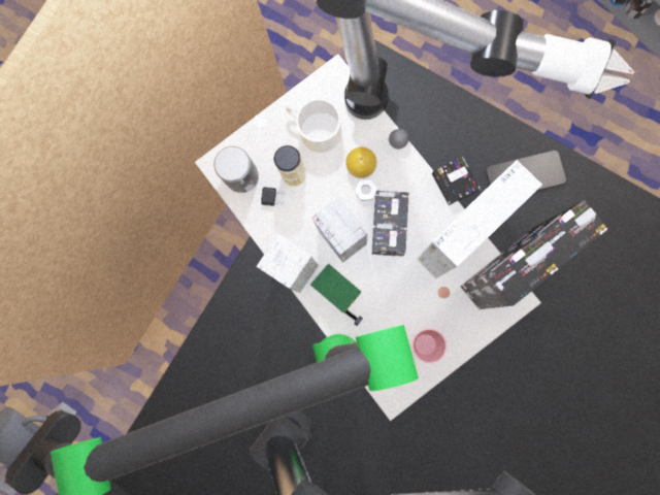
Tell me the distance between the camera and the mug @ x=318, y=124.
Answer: 1.33 metres.
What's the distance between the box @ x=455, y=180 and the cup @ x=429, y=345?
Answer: 0.34 metres.
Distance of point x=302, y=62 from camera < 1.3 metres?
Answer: No.
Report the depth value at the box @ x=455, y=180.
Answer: 1.28 metres.
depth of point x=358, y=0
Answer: 0.86 metres.
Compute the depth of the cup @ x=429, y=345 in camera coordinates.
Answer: 1.26 metres.
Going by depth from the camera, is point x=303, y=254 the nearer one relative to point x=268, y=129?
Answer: Yes.
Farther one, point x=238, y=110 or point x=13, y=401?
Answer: Point x=13, y=401.
